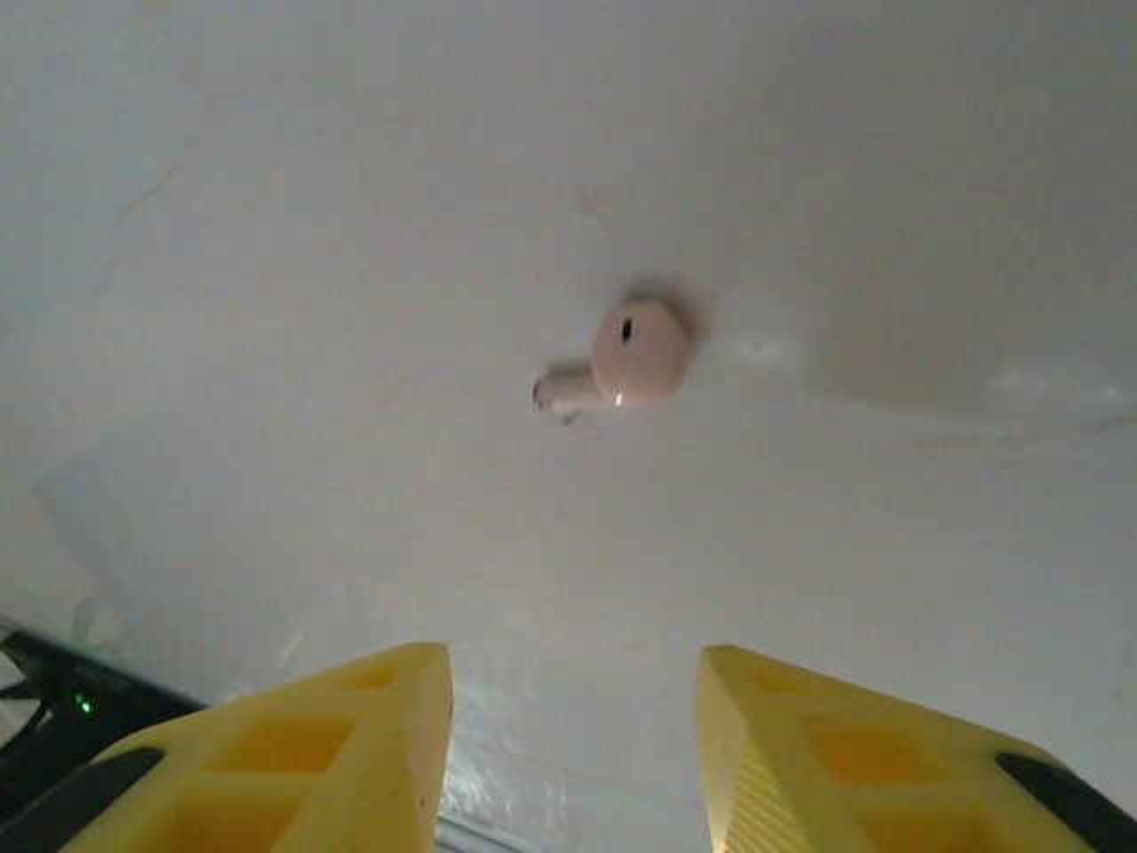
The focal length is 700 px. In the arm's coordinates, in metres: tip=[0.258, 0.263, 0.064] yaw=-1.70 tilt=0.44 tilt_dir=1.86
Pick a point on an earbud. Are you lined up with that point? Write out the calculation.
Earbud: pixel (636, 350)
Spot straight below the gripper: (680, 461)
Offset right in the picture ≈ -0.008 m
Offset up in the picture ≈ 0.025 m
Picture right, in the arm's axes = (cos(yaw), sin(yaw)) = (cos(-1.70), sin(-1.70)) = (-0.129, -0.992)
Picture up, in the arm's axes = (-sin(yaw), cos(yaw)) = (0.992, -0.129)
Move = offset right × picture right + offset up × picture up = -0.008 × (-0.129, -0.992) + 0.025 × (0.992, -0.129) = (0.026, 0.005) m
Target = tip + move = (0.258, 0.263) + (0.026, 0.005) = (0.284, 0.268) m
Length of the move = √(0.026² + 0.005²) = 0.026 m
Lined up (within 0.02 m)? 0.026 ≥ 0.02, so no
